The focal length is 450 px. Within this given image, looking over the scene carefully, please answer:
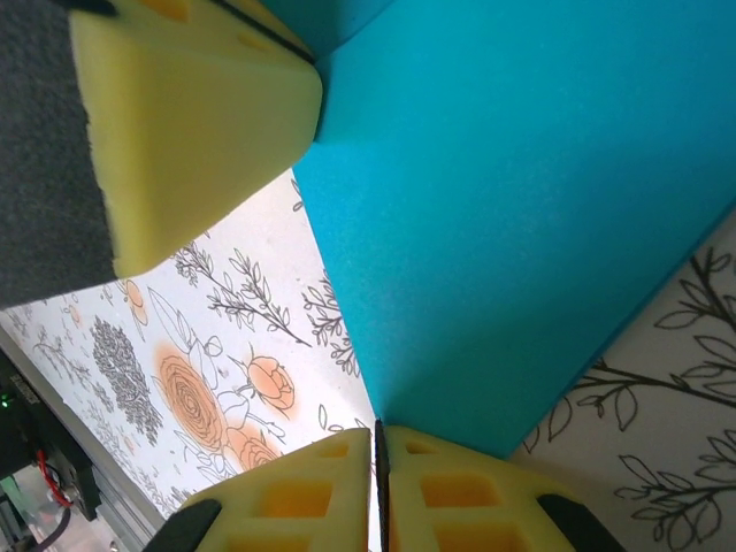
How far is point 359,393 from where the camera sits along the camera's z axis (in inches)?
3.89

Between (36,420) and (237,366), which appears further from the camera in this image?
(36,420)

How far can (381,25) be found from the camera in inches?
2.53

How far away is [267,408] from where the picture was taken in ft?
0.41

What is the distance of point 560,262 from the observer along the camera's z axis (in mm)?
60

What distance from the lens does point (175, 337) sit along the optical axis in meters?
0.15

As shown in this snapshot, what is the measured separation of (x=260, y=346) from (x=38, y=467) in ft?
1.30

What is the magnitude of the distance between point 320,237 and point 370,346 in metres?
0.02

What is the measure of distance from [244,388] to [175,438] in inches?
3.03

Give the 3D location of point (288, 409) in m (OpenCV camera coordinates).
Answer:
(-0.022, 0.036, 0.120)

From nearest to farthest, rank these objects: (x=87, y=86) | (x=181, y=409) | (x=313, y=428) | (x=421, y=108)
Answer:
(x=87, y=86) → (x=421, y=108) → (x=313, y=428) → (x=181, y=409)

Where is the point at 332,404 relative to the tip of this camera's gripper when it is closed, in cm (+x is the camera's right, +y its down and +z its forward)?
(-1.0, -0.5, 1.3)

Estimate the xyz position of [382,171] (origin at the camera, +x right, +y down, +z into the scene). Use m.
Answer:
(0.002, -0.017, 0.072)

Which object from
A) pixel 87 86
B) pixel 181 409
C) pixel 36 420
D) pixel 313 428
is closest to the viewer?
pixel 87 86

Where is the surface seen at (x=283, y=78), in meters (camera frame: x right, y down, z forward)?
(-0.012, -0.028, 0.063)

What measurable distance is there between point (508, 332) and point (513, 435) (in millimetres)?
19

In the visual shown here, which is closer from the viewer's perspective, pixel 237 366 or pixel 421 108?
pixel 421 108

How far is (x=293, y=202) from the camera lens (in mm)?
91

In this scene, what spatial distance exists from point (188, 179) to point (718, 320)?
0.219 feet

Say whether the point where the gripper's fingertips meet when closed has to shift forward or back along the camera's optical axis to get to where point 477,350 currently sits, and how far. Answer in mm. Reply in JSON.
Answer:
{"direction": "back", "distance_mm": 21}

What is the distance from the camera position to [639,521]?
0.07 meters

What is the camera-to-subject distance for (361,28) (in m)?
0.07

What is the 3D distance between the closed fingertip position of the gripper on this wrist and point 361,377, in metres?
0.01

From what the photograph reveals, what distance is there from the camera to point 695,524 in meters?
0.06

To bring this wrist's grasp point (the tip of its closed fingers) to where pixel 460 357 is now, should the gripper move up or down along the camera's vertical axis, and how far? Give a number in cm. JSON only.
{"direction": "up", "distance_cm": 2.2}

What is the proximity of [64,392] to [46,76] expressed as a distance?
0.32m

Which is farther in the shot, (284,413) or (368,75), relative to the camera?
(284,413)
